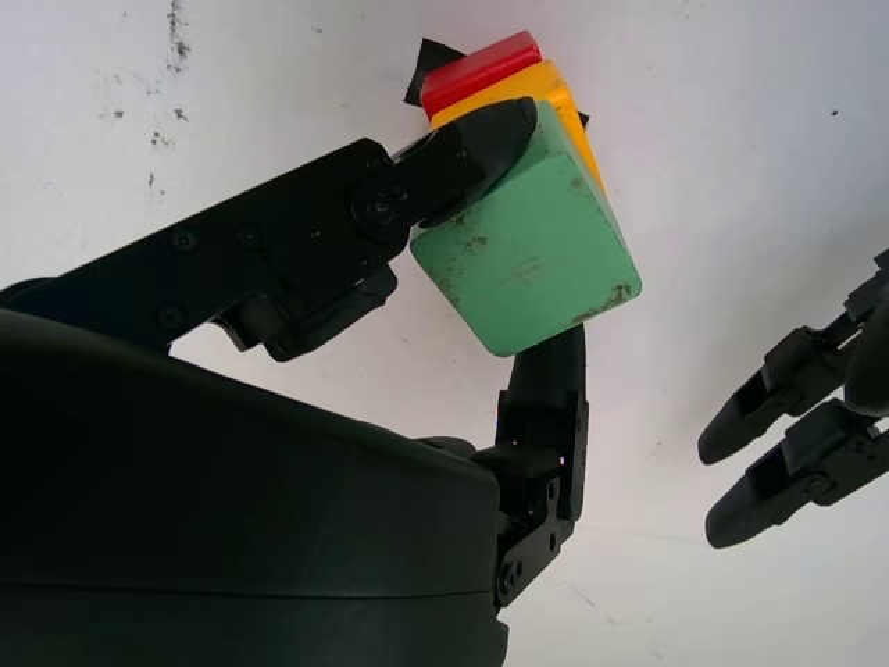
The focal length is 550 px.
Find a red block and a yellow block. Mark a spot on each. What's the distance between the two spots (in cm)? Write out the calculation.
Red block: at (497, 61), depth ≈ 20.4 cm
Yellow block: at (538, 75), depth ≈ 18.5 cm
Offset in the image plane ≈ 1.9 cm
Depth offset = 20.4 − 18.5 = 1.9 cm
Straight-line distance = √(offset in the image plane² + depth offset²) = √(1.9² + 1.9²) = 2.7 cm
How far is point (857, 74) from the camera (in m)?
0.250
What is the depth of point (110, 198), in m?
0.295
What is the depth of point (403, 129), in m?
0.269
